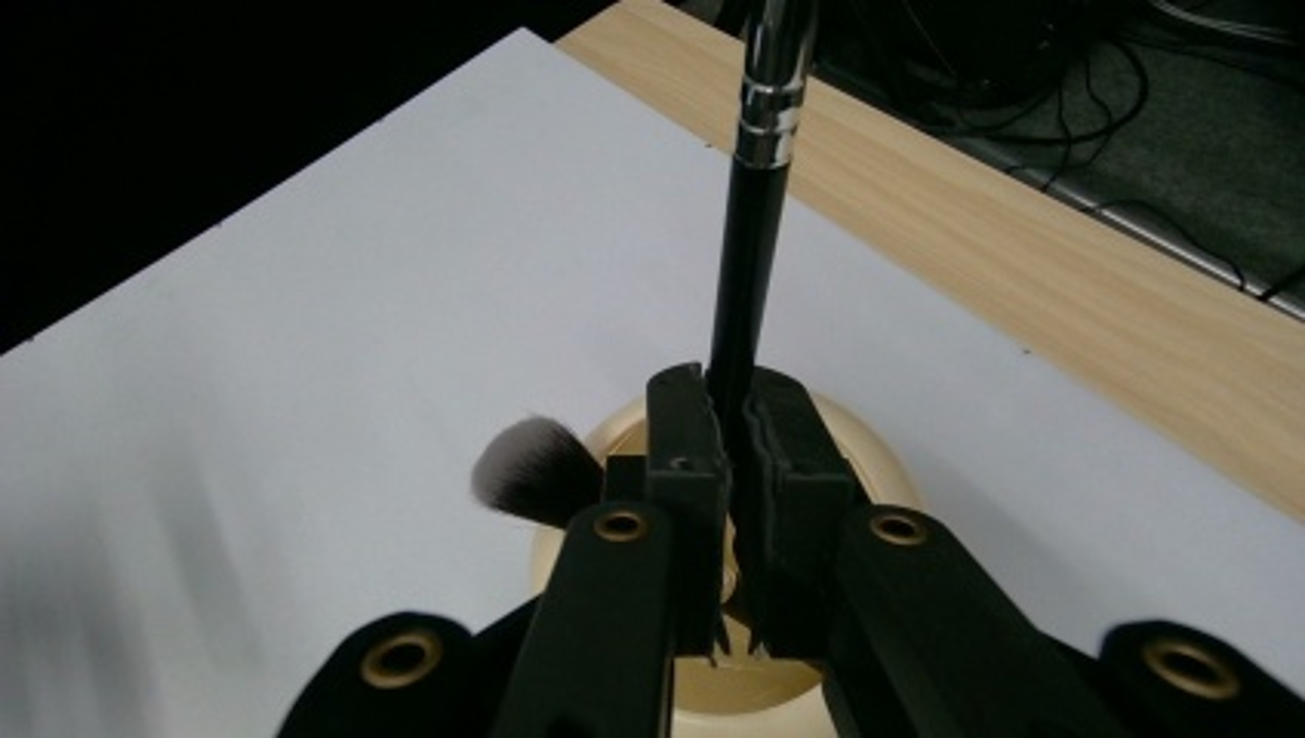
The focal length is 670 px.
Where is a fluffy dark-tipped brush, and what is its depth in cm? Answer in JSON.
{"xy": [537, 475], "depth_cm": 15.1}
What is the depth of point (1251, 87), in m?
1.274
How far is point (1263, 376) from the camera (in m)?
0.276
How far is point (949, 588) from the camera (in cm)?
6.1
